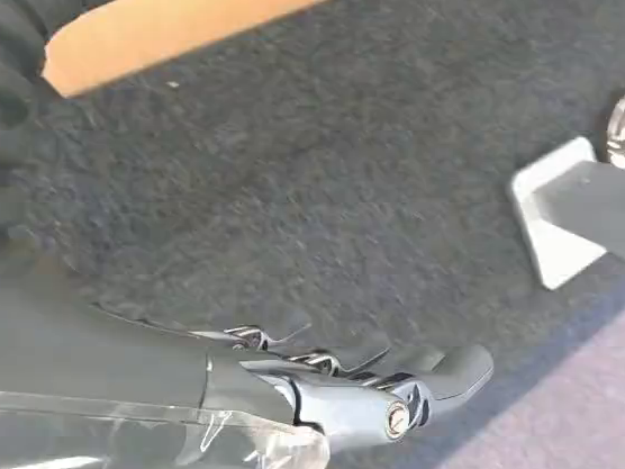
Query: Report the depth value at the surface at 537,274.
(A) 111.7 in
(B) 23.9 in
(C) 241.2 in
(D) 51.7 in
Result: D
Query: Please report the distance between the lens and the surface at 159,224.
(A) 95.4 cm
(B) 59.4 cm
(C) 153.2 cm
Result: A
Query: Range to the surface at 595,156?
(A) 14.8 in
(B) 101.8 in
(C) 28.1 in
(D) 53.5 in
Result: D
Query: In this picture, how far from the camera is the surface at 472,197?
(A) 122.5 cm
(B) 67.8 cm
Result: A
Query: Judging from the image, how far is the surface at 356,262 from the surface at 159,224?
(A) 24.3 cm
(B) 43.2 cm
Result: B
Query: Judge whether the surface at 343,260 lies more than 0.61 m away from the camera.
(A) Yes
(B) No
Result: A
